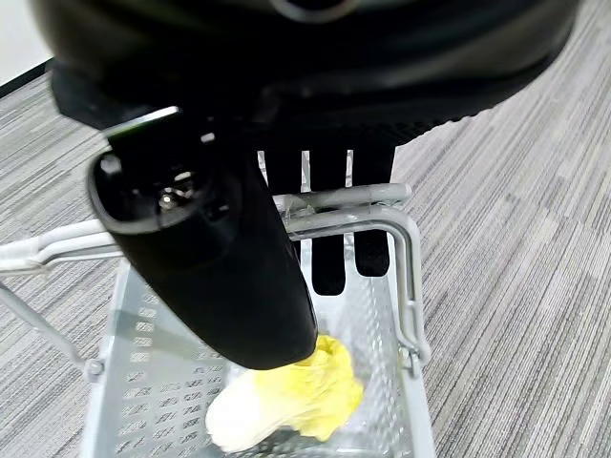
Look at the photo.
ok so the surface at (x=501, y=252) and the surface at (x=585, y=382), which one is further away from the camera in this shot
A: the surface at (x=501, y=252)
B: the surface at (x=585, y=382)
A

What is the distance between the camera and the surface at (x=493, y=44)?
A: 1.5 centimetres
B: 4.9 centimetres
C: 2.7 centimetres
B

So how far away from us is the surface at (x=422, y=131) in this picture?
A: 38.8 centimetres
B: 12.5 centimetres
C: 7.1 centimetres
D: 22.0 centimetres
C

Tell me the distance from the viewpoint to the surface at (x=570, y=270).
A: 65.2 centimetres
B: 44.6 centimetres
A

